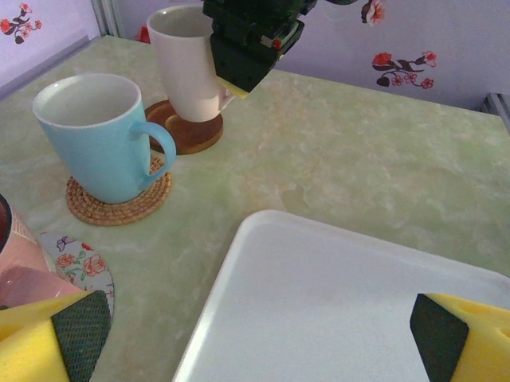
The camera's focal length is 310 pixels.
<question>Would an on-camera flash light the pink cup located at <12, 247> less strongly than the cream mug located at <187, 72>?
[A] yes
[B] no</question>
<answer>[B]</answer>
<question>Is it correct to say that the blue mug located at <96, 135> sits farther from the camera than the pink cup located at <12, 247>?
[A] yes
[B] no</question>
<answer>[A]</answer>
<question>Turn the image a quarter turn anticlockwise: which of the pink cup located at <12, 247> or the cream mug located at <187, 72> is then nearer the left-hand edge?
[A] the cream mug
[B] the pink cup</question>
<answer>[A]</answer>
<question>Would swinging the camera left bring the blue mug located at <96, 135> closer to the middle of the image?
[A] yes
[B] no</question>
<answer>[A]</answer>
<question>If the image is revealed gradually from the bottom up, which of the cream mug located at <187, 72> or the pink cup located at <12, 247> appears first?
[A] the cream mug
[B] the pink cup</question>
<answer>[B]</answer>
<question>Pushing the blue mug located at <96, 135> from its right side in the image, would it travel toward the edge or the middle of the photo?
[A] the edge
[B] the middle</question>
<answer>[A]</answer>
